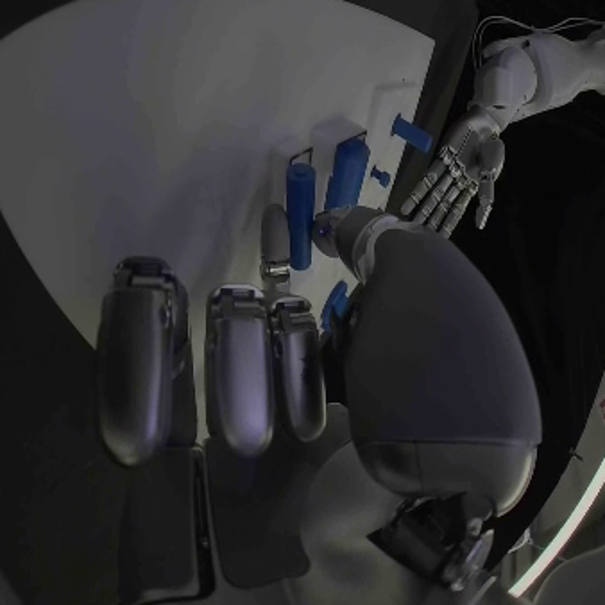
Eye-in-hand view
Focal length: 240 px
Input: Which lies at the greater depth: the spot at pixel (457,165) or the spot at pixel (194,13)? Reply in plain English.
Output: Between the spot at pixel (457,165) and the spot at pixel (194,13), the more distant from the lens is the spot at pixel (457,165).
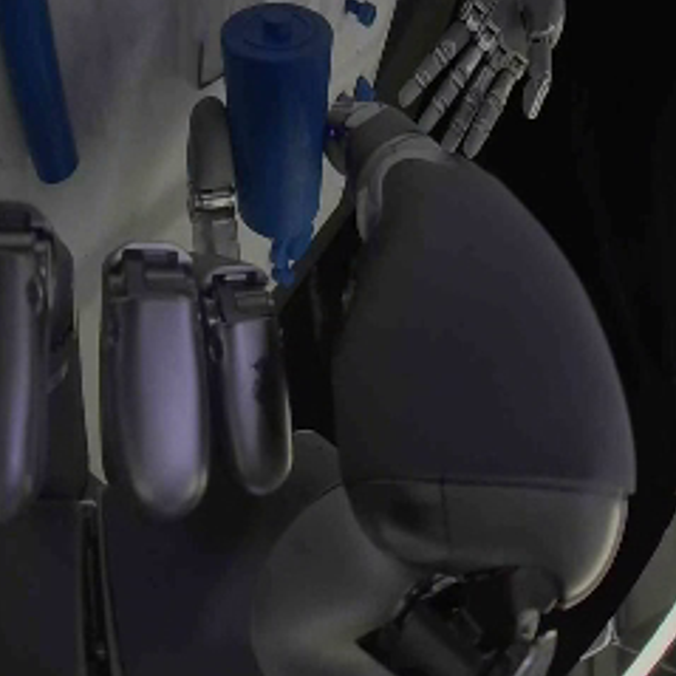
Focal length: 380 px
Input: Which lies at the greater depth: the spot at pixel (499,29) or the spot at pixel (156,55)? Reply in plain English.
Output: Between the spot at pixel (499,29) and the spot at pixel (156,55), the more distant from the lens is the spot at pixel (499,29).
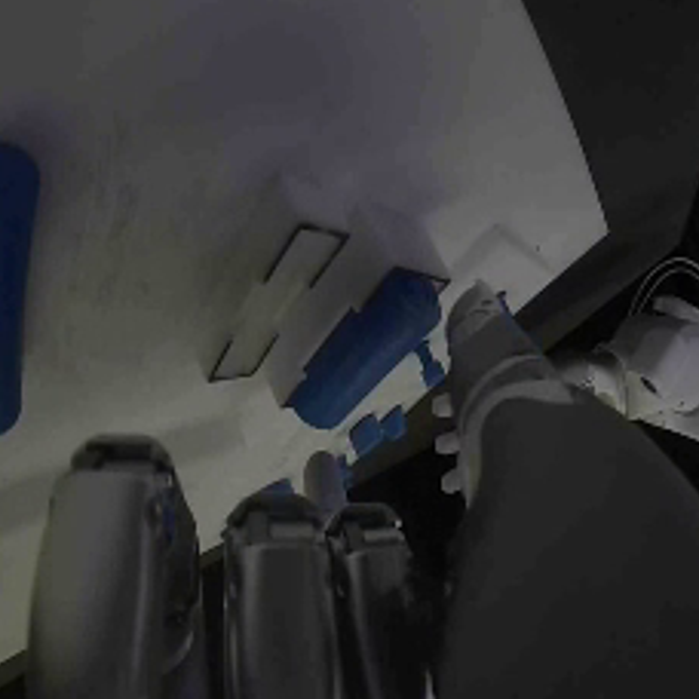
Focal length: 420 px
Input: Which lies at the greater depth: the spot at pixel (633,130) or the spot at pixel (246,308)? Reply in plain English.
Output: Between the spot at pixel (633,130) and the spot at pixel (246,308), the more distant from the lens is the spot at pixel (633,130).
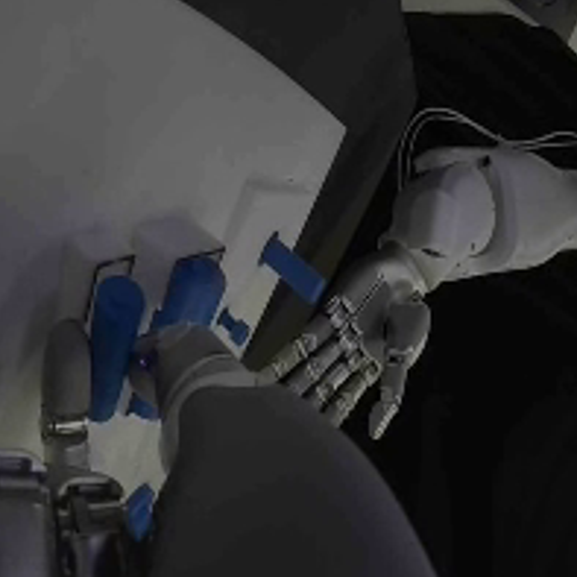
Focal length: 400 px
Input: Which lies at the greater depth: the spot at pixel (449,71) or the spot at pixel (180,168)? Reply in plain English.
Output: Between the spot at pixel (449,71) and the spot at pixel (180,168), the more distant from the lens is the spot at pixel (449,71).
